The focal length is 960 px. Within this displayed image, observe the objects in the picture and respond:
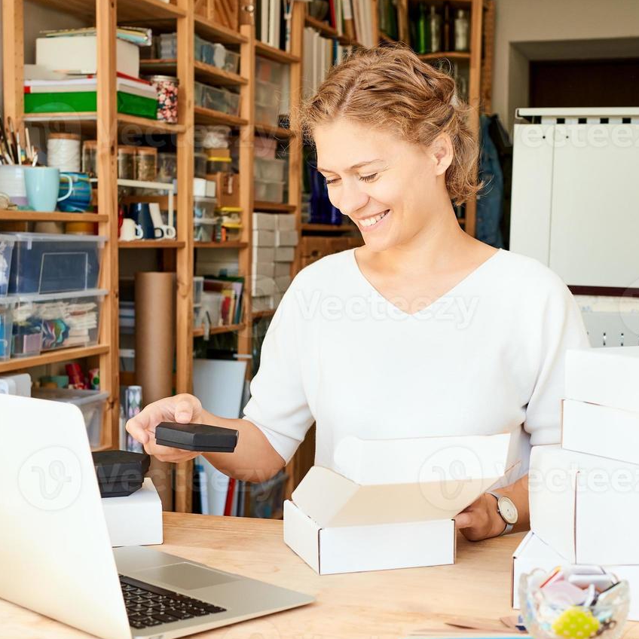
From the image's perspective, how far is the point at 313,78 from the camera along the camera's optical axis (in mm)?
4289

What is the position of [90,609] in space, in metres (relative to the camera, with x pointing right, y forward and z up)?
(-0.24, 1.01, -0.31)

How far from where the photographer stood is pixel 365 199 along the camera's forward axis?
5.24 feet

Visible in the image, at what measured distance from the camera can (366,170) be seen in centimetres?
159

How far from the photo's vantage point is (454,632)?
41.2 inches

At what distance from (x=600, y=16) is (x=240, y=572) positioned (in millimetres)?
5377

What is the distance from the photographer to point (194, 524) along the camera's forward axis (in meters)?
1.49

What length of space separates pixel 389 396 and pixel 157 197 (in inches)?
69.8

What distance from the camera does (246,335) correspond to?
3.81 m

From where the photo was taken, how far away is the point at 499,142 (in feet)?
18.1

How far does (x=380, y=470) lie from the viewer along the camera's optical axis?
117 centimetres

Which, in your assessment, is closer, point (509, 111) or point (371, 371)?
point (371, 371)

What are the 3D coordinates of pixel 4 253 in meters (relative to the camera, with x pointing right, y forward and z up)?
(-0.78, 2.39, 0.16)

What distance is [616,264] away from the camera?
2986 mm

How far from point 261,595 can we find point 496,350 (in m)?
0.68

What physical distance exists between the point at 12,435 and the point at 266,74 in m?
3.12

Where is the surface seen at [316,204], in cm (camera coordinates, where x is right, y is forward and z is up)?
(-2, 452, 54)

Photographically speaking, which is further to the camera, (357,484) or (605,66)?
(605,66)

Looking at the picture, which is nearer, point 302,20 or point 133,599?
point 133,599

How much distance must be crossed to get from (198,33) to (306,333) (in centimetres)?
204

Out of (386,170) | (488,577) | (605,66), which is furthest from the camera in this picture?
(605,66)

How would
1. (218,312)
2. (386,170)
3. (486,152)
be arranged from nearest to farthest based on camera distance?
(386,170)
(218,312)
(486,152)

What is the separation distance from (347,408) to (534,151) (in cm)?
163
